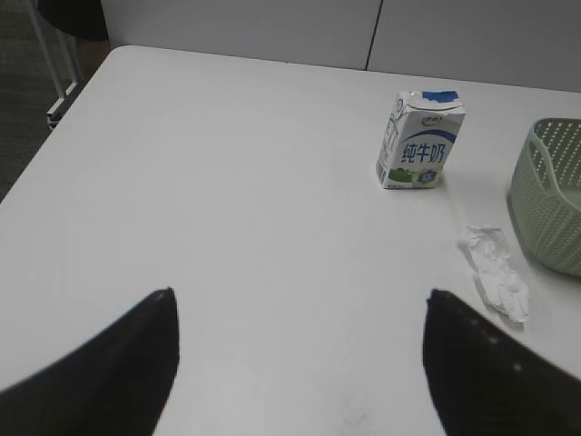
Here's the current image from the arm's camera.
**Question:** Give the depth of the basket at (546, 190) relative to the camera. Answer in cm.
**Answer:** About 42.1 centimetres.

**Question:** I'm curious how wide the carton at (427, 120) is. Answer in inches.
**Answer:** About 2.9 inches.

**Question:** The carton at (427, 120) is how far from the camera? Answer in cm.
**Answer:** About 45.5 centimetres.

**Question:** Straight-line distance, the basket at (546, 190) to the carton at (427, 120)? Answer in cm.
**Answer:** About 12.8 centimetres.

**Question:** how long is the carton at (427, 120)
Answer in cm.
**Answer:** About 11.1 centimetres.

